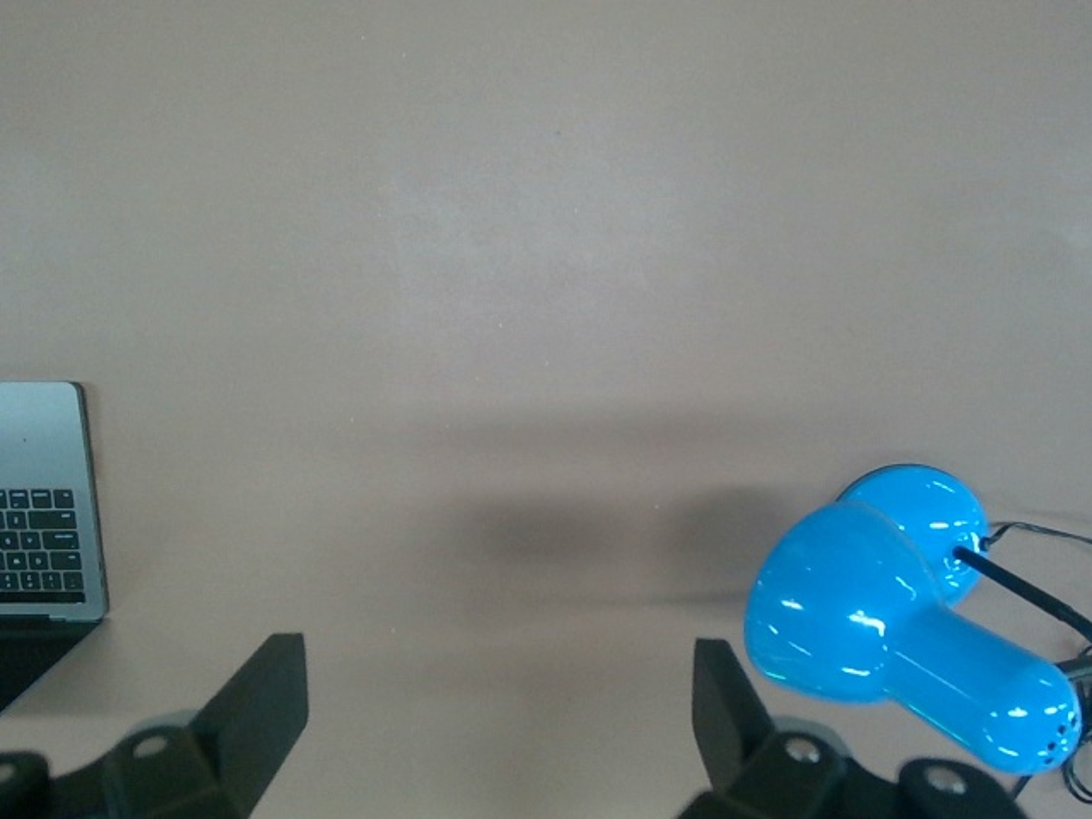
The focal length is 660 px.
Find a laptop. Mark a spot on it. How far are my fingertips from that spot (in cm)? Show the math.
Where the fingertips would meet: pixel (506, 652), depth ≈ 16.4 cm
Laptop: pixel (52, 546), depth ≈ 56.7 cm
Forward = object depth − fingertip depth = 56.7 − 16.4 = 40.3 cm
Right of the fingertips ≈ -42.1 cm
Down from the fingertips ≈ 5.7 cm
Total distance = √(forward² + right² + down²) = √(40.3² + (-42.1)² + 5.7²) = 58.6 cm
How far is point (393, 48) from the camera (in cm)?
51.3
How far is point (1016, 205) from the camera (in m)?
0.526
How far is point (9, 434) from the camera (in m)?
0.553
